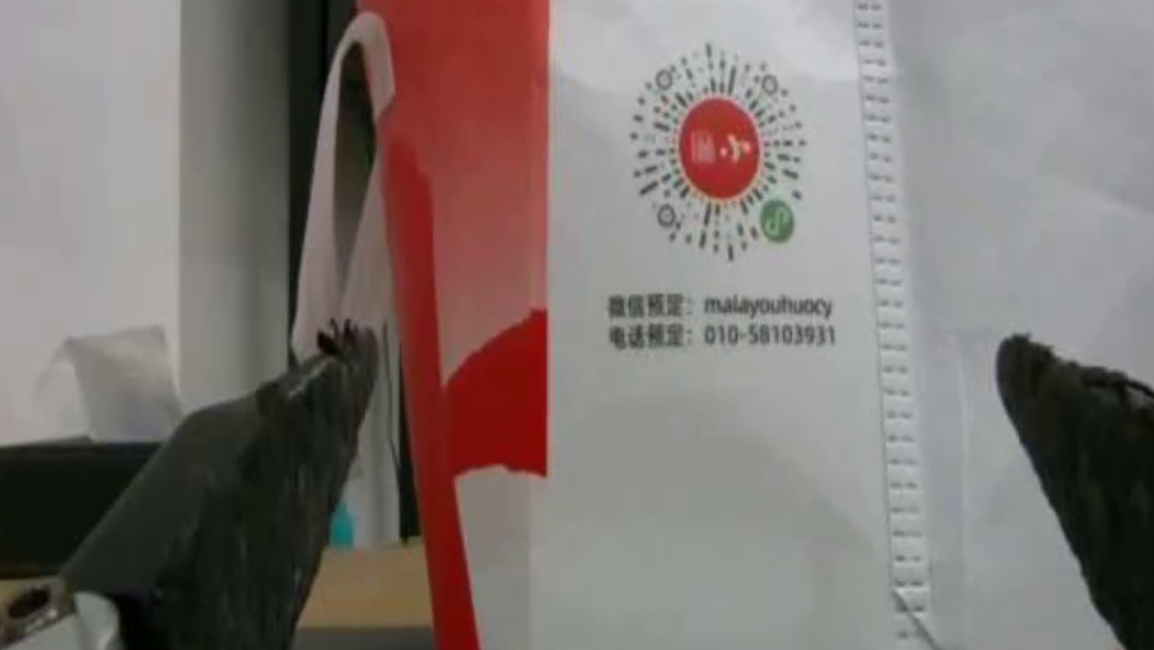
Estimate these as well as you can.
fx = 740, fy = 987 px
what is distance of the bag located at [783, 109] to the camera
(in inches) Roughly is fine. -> I'd say 8 inches.
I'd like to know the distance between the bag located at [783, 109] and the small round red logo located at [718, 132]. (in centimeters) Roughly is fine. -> About 2 centimeters, straight-line.
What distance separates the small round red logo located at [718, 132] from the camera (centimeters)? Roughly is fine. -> That's 19 centimeters.
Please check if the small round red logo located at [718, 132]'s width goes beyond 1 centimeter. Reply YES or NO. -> YES
